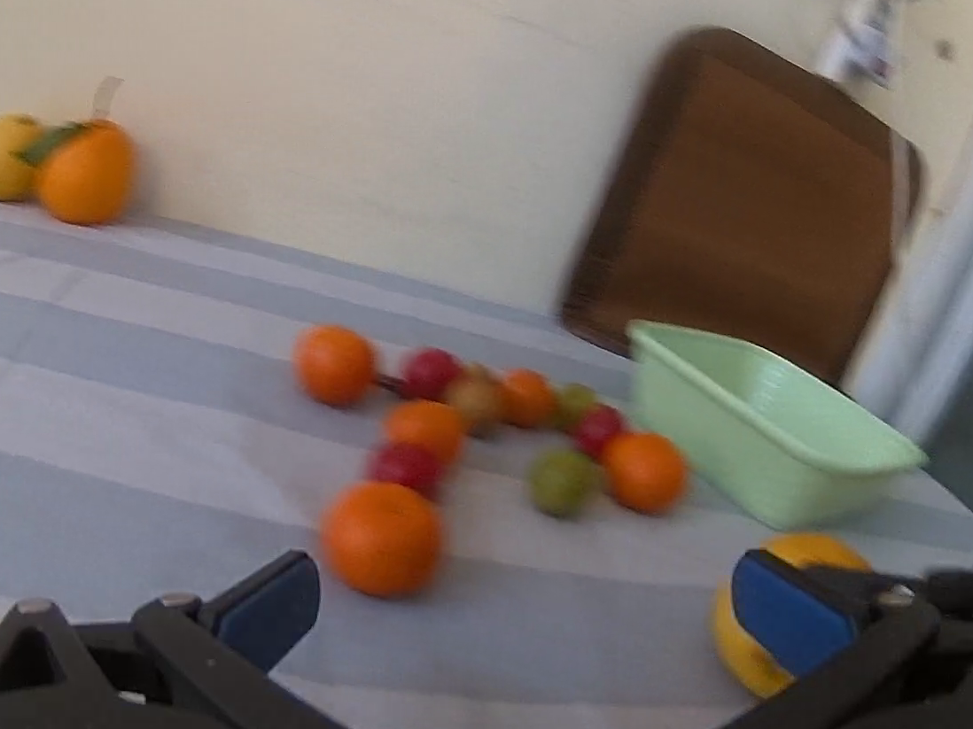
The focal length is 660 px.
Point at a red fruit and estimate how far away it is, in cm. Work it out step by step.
Pixel: (408, 465)
Edge pixels: (371, 455), (442, 478)
Apparent size = √((442 − 371)² + (478 − 455)²) = 75 px
True size ≈ 2.8 cm
Depth = focal length × true size / apparent size = 660 × 2.8 / 75 = 24.6 cm
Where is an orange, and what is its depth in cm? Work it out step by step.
Pixel: (383, 537)
Edge pixels: (321, 539), (442, 539)
Apparent size = 442 − 321 = 121 px
True size ≈ 3.9 cm
Depth = focal length × true size / apparent size = 660 × 3.9 / 121 = 21.3 cm
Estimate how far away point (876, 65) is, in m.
0.498
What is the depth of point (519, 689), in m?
0.191
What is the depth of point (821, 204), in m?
0.613
